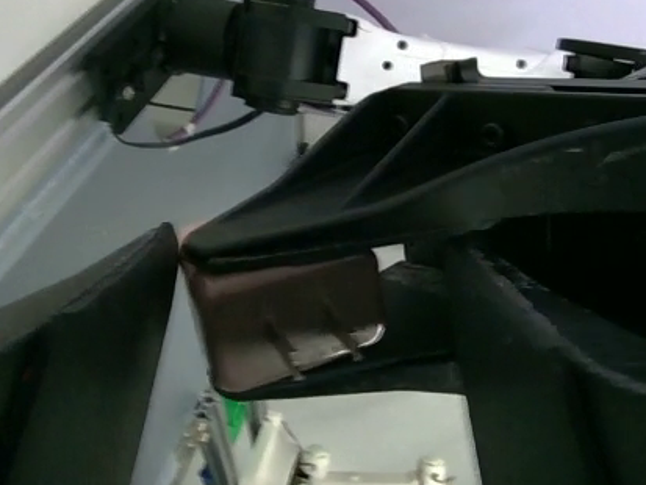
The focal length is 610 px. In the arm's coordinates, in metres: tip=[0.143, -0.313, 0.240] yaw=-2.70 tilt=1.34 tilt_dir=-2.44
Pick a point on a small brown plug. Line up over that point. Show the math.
Small brown plug: pixel (283, 321)
Where the gripper would land: (311, 244)
Error right in the picture ≈ -0.026 m
Error up in the picture ≈ 0.001 m
Picture right, in the arm's axes = (cos(yaw), sin(yaw)) = (cos(-2.70), sin(-2.70)) = (-0.904, -0.427)
Picture up, in the arm's axes = (-sin(yaw), cos(yaw)) = (0.427, -0.904)
Move = error right × picture right + error up × picture up = -0.026 × (-0.904, -0.427) + 0.001 × (0.427, -0.904) = (0.024, 0.010) m
Goal = tip + move = (0.143, -0.313) + (0.024, 0.010) = (0.167, -0.303) m
Length of the move = √(0.024² + 0.010²) = 0.026 m
Lined up before the move (within 0.02 m)? 0.026 ≥ 0.02, so no
